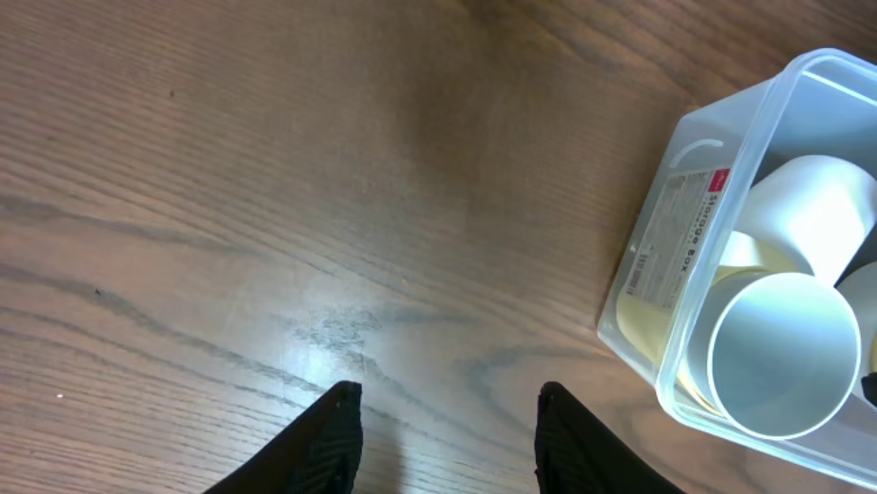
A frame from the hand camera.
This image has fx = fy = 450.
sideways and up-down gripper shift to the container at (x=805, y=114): 19.0 cm to the right, then 3.5 cm up
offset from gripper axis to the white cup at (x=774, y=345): 16.5 cm to the right, then 6.5 cm down
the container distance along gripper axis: 16.8 cm
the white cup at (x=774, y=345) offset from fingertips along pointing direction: 10.5 cm
